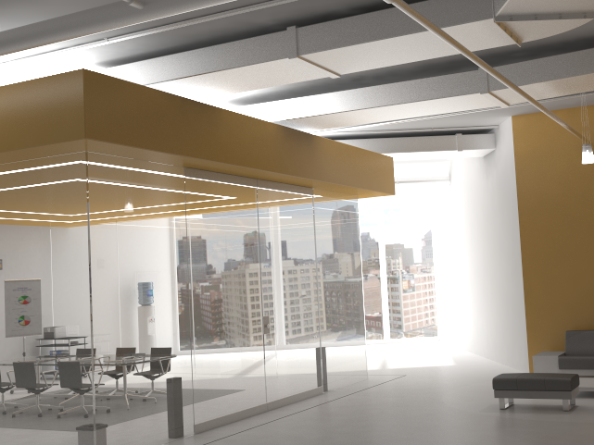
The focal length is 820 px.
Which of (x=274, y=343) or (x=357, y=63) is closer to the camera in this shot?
(x=357, y=63)

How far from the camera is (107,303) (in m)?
8.87

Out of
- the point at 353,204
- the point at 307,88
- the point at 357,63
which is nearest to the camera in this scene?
the point at 357,63

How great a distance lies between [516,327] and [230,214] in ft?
20.7

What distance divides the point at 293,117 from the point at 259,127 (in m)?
0.67

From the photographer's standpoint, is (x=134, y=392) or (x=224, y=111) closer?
(x=134, y=392)

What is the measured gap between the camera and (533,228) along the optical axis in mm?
14068

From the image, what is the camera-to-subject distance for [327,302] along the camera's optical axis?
13.4 m

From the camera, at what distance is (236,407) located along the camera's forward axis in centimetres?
1090

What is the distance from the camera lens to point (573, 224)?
541 inches

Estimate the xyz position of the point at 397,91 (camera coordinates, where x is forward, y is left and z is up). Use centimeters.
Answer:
(1068, -131, 172)

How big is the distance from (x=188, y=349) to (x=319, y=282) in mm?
3613

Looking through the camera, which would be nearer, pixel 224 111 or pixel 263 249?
pixel 224 111

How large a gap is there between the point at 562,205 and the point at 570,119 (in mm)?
1471

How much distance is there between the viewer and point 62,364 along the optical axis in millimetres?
8798

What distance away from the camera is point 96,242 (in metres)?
8.81

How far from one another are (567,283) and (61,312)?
8.62m

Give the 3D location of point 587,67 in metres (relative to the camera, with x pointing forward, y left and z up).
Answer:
(9.52, -3.41, 1.82)

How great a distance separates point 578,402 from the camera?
35.4 feet

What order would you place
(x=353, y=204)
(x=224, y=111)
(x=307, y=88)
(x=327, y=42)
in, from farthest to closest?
1. (x=353, y=204)
2. (x=307, y=88)
3. (x=224, y=111)
4. (x=327, y=42)

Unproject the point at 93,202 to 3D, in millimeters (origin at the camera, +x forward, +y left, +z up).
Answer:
(8805, 2166, 217)

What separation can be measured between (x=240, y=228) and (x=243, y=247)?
0.26 m

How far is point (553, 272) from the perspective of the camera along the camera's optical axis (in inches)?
546
